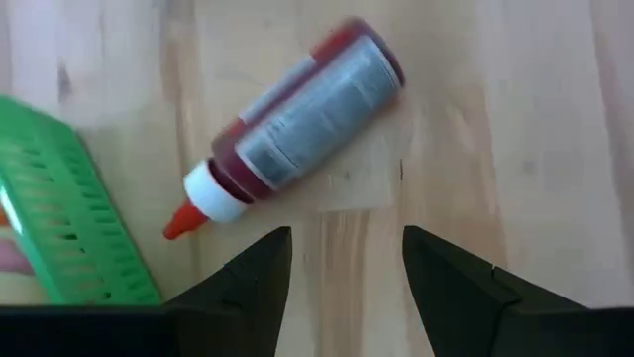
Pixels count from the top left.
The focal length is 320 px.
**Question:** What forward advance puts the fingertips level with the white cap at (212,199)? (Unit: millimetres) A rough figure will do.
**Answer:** 20

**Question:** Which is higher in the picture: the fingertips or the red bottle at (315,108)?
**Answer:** the red bottle at (315,108)

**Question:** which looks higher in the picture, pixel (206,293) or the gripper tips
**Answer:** the gripper tips

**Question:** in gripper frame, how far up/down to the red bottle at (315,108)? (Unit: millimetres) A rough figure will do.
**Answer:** up: 40

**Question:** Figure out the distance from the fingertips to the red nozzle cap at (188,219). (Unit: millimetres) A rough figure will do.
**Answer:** 74

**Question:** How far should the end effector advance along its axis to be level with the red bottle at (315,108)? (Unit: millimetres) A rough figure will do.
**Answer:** 23

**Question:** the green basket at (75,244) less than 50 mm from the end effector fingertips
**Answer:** no

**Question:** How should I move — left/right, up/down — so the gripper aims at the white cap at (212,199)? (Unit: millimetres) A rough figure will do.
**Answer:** left: 53; up: 5

